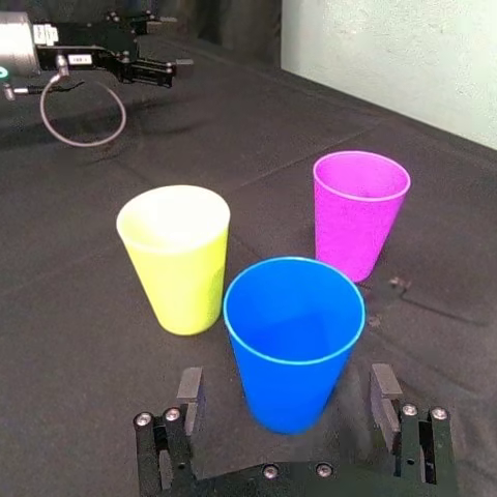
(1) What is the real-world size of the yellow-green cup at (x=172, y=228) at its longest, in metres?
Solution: About 0.095 m, I think.
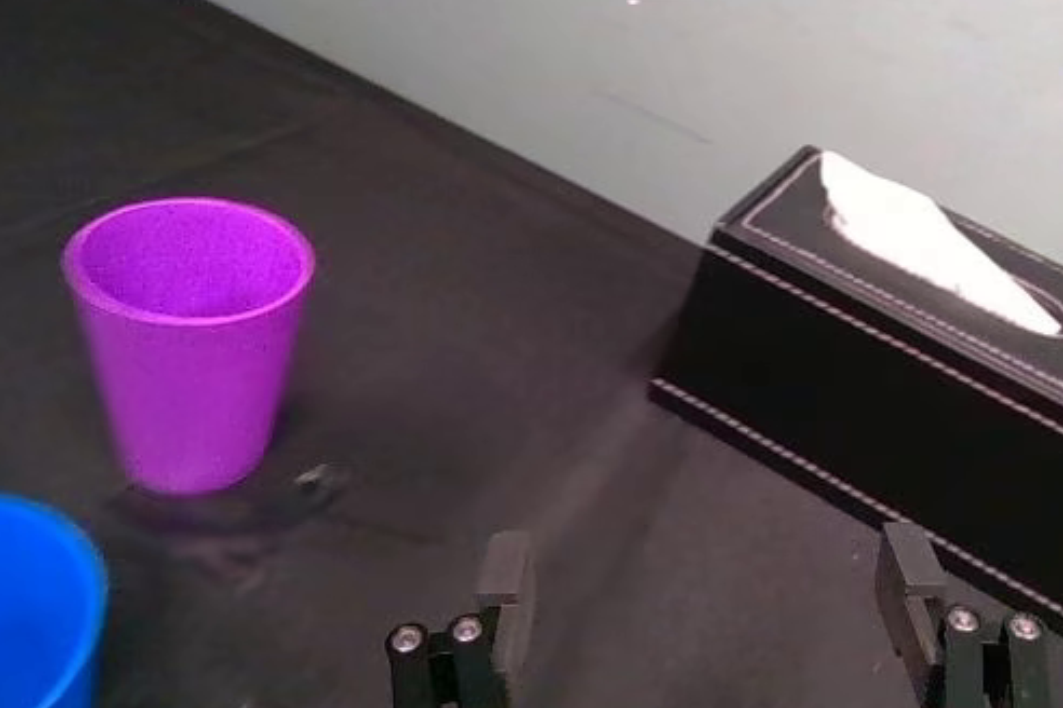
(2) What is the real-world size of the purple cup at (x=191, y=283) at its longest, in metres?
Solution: About 0.092 m, I think.
